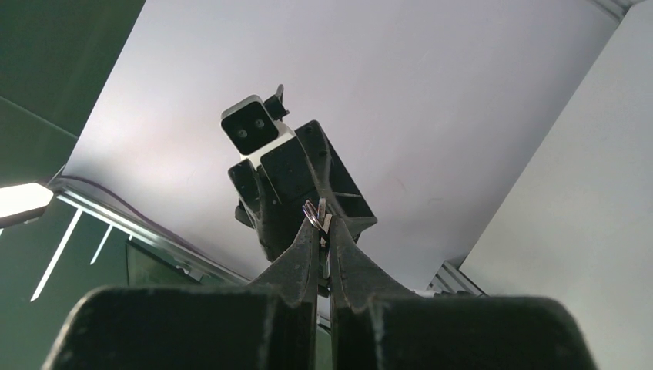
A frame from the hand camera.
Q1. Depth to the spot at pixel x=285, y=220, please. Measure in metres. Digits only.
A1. 0.257

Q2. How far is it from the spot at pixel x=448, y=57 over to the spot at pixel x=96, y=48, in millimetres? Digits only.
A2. 1430

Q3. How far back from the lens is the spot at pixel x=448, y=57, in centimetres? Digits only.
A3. 78.2

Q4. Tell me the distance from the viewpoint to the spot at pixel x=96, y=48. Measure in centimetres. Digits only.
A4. 138.8

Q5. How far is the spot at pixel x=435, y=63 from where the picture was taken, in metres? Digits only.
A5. 0.783

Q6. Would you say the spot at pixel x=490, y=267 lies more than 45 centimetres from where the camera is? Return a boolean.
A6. true

